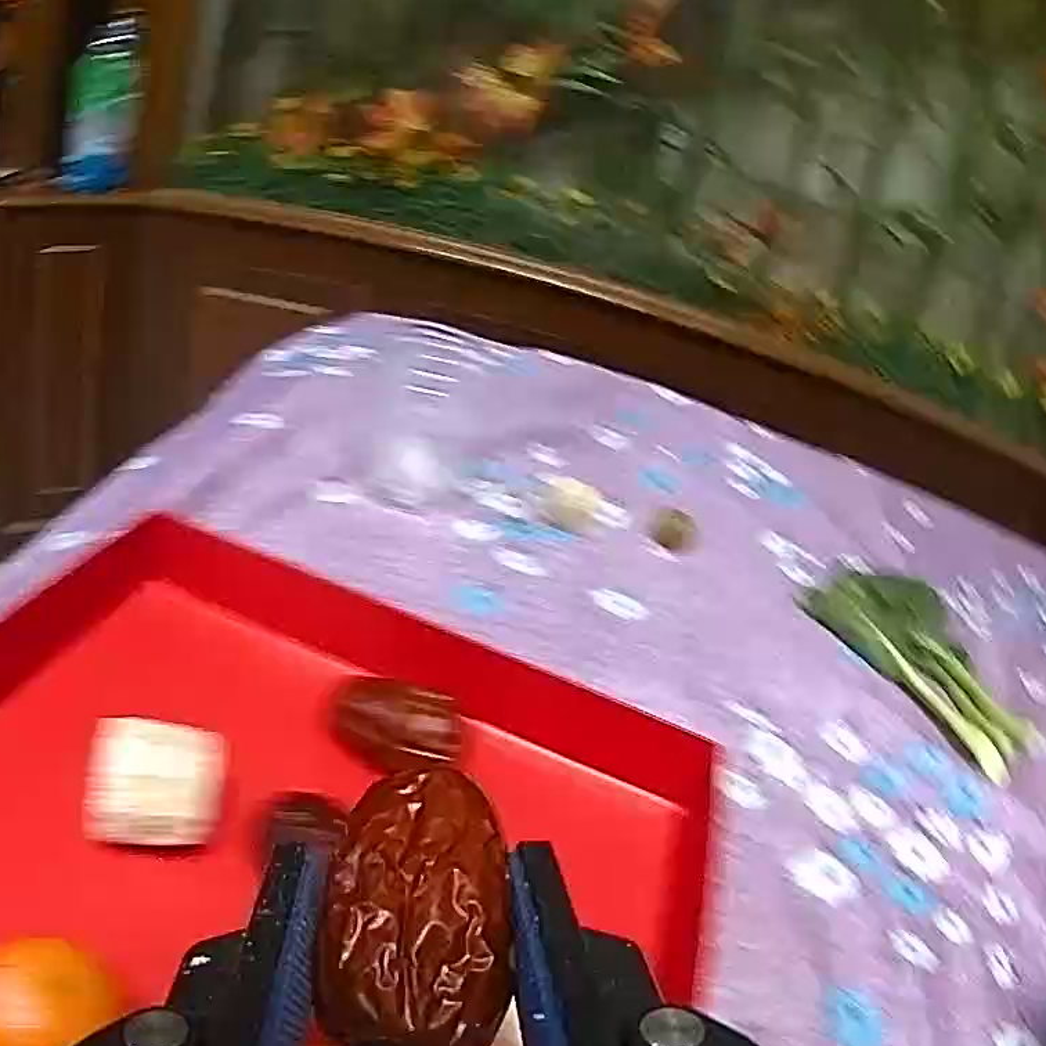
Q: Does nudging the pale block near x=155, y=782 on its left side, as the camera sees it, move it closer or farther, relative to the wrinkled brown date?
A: Closer
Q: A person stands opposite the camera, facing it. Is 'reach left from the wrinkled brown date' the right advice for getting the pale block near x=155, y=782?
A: No
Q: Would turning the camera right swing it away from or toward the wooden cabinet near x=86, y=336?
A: Away from
